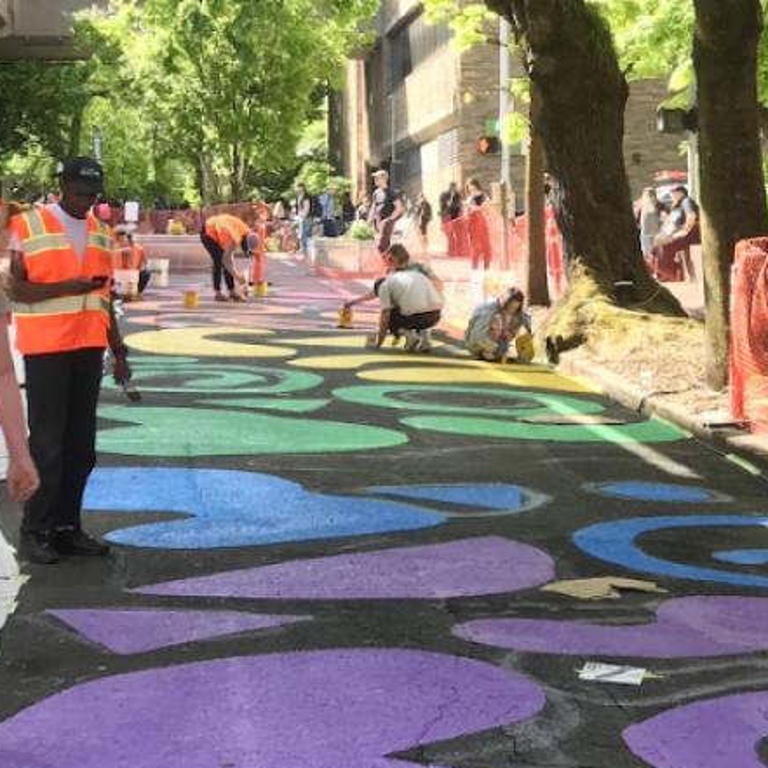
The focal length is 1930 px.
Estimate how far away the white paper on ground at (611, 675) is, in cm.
698.0
